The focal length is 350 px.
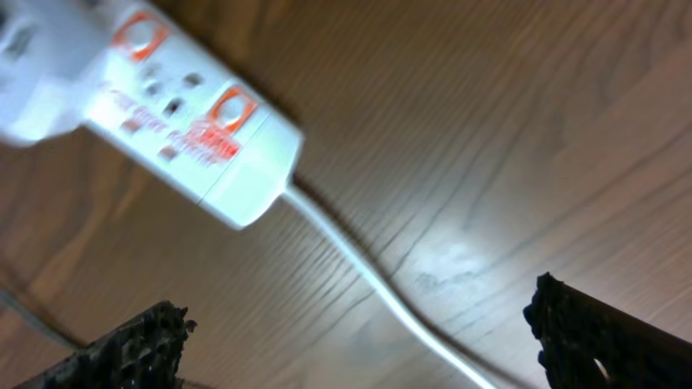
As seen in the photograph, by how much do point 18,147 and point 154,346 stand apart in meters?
0.201

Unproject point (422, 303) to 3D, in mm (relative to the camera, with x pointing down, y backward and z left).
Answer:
(80, -256, -58)

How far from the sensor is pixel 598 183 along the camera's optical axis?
0.233 m

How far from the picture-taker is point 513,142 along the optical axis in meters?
0.220

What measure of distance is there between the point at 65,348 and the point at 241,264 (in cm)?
15.2

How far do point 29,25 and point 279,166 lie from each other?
4.52 inches

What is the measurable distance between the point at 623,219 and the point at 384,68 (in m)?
0.199

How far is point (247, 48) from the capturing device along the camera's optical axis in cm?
19.2

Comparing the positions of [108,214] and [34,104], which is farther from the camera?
[108,214]

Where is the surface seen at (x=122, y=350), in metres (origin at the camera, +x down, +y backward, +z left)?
(0.033, -0.072, 0.046)

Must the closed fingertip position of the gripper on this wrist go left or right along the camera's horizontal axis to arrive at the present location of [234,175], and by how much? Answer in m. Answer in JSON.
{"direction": "left", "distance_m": 0.059}

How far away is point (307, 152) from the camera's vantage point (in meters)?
0.214

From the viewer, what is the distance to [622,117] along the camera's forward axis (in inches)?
8.58

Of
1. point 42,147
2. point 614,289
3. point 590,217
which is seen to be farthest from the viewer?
point 614,289

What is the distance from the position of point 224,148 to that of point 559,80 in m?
0.198

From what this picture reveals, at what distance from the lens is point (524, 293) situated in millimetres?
258

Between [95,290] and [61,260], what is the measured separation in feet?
0.095

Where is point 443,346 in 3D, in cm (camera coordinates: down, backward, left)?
(11.8, -26.8, -7.7)

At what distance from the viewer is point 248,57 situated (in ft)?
0.635

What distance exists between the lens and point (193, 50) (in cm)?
17.4

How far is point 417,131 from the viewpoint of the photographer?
21.4cm

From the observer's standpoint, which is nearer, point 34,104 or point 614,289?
point 34,104

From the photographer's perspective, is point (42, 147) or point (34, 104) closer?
point (34, 104)

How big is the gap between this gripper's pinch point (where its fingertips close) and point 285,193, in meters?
0.134

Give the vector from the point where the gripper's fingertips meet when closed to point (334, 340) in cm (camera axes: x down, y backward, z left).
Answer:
(7.8, -17.1, 0.6)

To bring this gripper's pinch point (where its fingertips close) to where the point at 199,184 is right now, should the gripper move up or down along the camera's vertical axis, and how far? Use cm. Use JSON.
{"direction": "up", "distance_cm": 4.0}

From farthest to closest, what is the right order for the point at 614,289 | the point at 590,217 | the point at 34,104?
the point at 614,289 > the point at 590,217 > the point at 34,104
